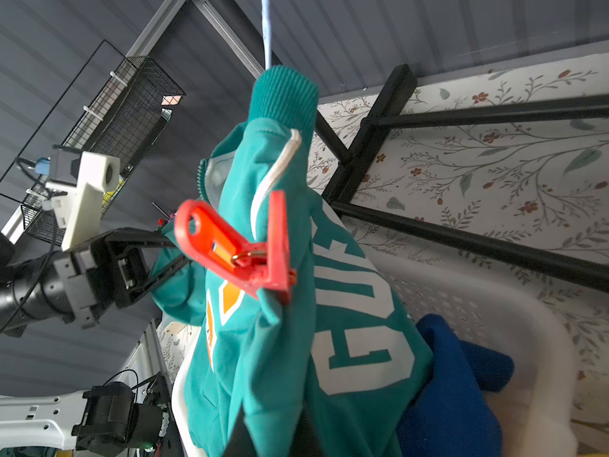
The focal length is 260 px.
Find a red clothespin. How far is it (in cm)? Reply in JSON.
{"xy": [255, 265], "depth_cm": 8.0}
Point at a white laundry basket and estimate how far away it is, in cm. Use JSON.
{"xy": [494, 317], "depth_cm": 18.2}
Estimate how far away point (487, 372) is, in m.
0.201
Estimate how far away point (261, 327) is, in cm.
7.3
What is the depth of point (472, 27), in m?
0.385
